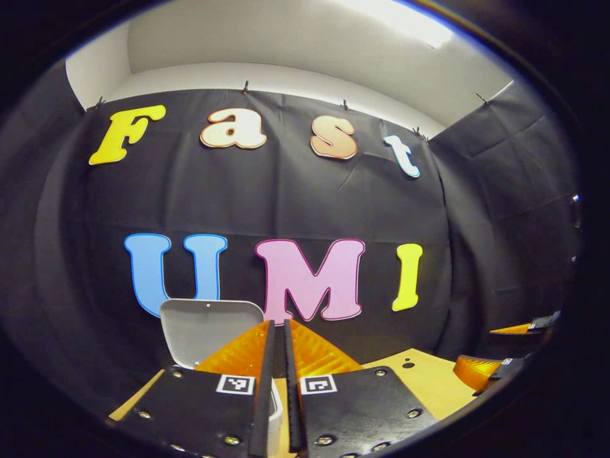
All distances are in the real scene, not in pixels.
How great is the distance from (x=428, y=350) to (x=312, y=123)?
1.304 m

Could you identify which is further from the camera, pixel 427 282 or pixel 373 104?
pixel 373 104

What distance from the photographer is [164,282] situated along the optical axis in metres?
0.481

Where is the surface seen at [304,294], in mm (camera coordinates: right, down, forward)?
(3, 230, 600)

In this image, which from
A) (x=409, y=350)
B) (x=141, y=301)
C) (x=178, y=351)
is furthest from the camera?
(x=409, y=350)

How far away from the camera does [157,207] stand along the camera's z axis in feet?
1.648

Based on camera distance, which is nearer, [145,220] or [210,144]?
[145,220]

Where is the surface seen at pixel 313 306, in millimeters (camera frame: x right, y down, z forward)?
(33, 276, 602)

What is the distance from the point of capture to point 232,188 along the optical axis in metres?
0.588

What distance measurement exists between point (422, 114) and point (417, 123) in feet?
0.673

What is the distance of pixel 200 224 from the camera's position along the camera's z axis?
54.4 centimetres

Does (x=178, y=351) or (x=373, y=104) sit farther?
(x=373, y=104)

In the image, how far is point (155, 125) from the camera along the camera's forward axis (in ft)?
1.749

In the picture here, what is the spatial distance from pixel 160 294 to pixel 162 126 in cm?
69.0

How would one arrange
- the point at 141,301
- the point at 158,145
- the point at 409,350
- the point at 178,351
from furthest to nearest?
the point at 409,350, the point at 158,145, the point at 141,301, the point at 178,351

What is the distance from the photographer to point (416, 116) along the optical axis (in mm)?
988

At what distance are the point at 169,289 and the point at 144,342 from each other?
280 mm

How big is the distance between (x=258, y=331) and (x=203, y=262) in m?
0.487

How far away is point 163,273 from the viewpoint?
48.4 centimetres

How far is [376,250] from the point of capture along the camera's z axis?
68.0 centimetres

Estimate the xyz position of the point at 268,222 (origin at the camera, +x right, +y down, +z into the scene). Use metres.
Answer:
(-0.109, -0.021, 0.603)

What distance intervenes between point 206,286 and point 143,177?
0.465 meters

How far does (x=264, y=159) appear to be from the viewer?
2.049 feet
